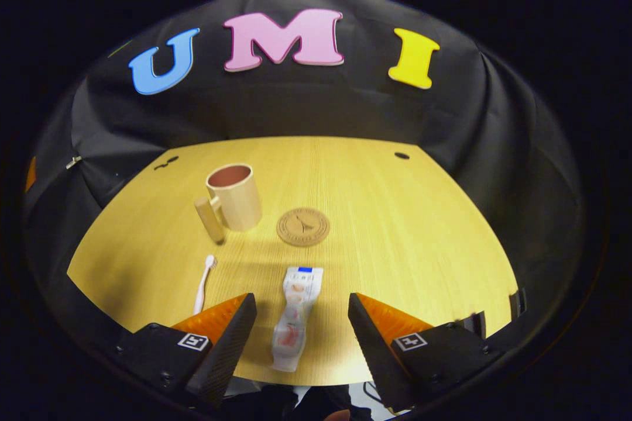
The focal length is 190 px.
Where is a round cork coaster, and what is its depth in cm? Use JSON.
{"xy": [304, 223], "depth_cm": 32.8}
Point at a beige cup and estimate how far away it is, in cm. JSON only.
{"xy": [237, 202], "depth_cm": 28.6}
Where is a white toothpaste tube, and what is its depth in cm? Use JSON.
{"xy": [302, 282], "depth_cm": 22.7}
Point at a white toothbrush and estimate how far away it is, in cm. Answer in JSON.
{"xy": [210, 262], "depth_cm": 26.3}
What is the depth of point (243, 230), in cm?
32.2
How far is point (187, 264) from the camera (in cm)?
26.5
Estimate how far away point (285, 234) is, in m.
0.31
